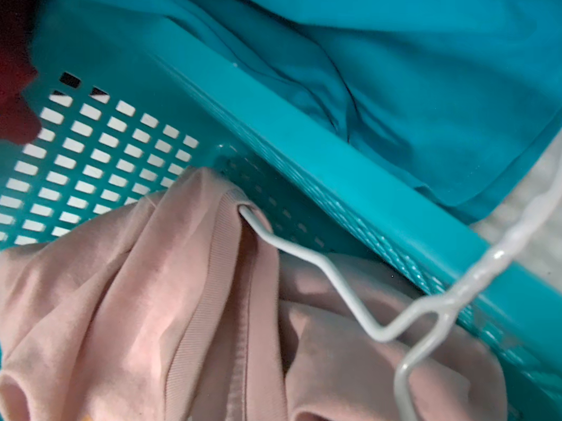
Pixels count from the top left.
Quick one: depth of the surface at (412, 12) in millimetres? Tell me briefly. Somewhere near 171mm.
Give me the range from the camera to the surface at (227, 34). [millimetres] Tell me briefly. 171mm or so.
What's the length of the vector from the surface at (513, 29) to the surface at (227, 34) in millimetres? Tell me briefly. The distance is about 133mm.
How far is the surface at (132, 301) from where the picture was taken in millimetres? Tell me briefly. About 231mm from the camera.
